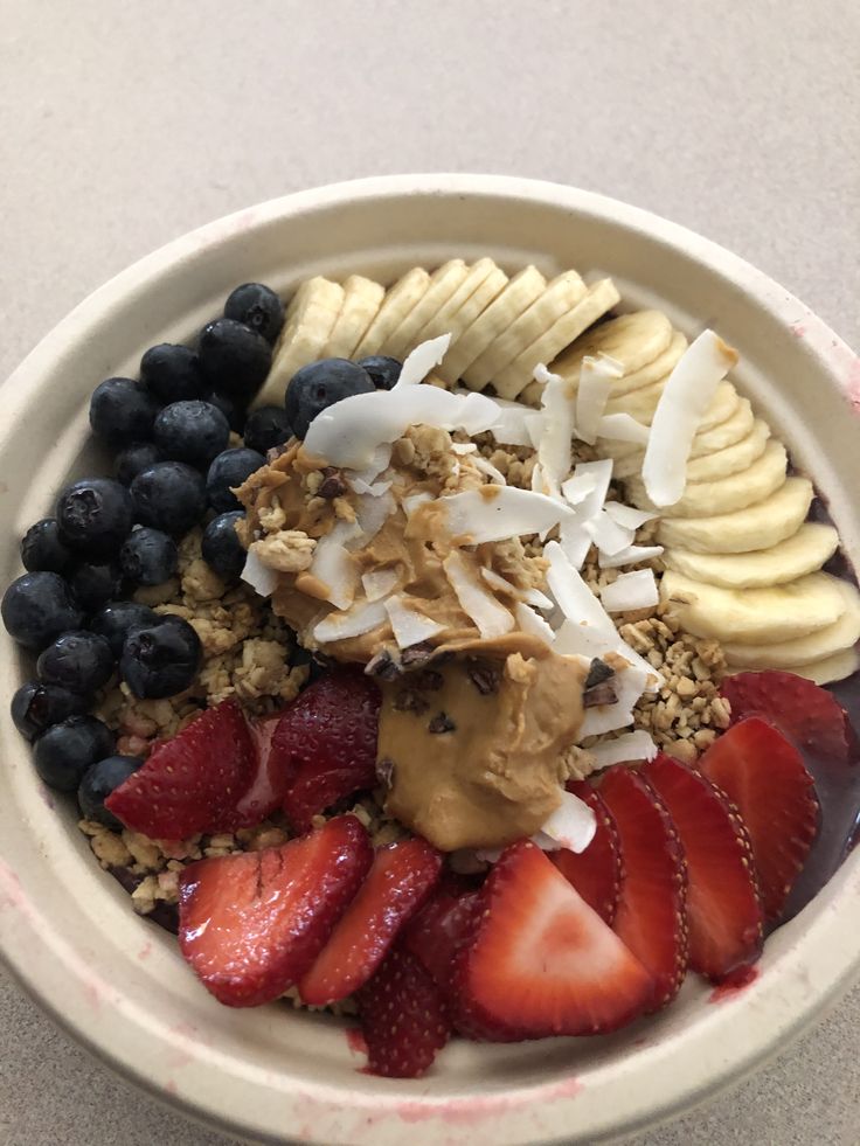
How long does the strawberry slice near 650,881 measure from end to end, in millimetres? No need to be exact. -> 39
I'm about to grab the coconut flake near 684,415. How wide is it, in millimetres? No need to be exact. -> 8
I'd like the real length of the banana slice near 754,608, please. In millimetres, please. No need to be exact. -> 33
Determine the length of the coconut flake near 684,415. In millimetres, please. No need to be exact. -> 33
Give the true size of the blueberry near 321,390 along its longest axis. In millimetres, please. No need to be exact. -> 15
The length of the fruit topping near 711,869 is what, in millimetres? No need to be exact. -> 37
